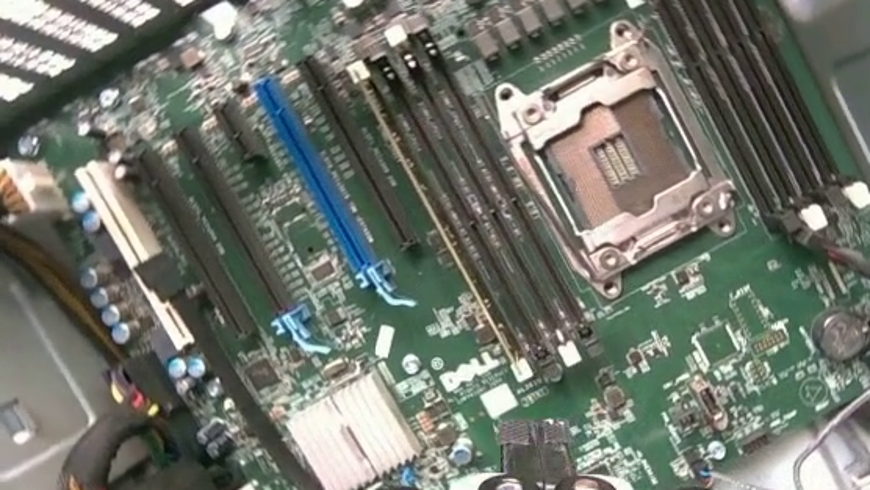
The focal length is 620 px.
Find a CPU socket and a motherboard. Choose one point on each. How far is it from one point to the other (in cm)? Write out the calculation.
CPU socket: at (614, 154), depth: about 26.2 cm
Motherboard: at (498, 165), depth: about 25.9 cm
Gap in the image plane: about 4.9 cm
Depth gap = 26.2 - 25.9 = 0.3 cm
Straight-line distance = sqrt(gap in the image plane^2 + depth gap^2) = sqrt(4.9^2 + 0.3^2) = 4.9 cm
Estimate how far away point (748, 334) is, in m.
0.268
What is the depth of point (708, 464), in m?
0.271
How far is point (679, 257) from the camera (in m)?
0.266
